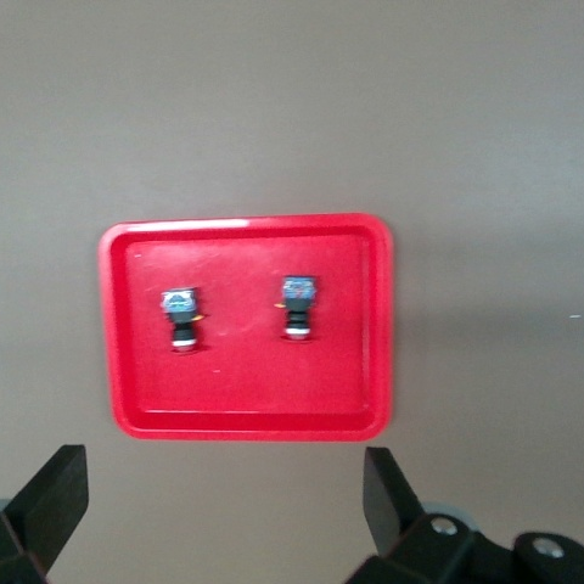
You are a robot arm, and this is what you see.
Operator: Are you pointing at the red tray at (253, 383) closely enough that the miss is under 1 inch?
Robot: No.
Operator: Would moving the gripper 23 inches in its pointing direction leave it still before the red tray?
Robot: No.
